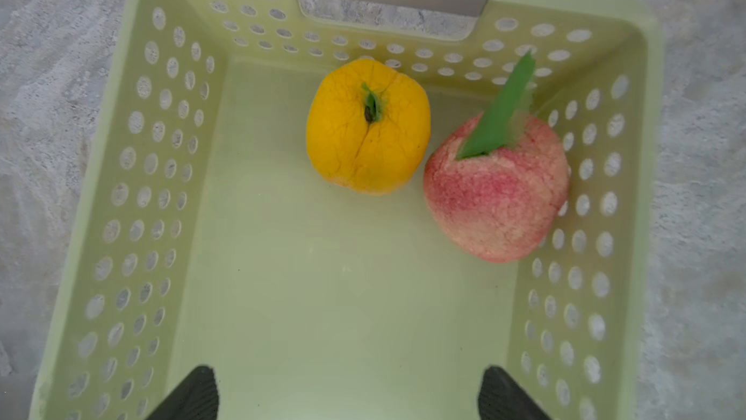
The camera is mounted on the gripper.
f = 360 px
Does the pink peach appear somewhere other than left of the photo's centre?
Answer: Yes
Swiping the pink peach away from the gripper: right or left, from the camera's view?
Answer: Right
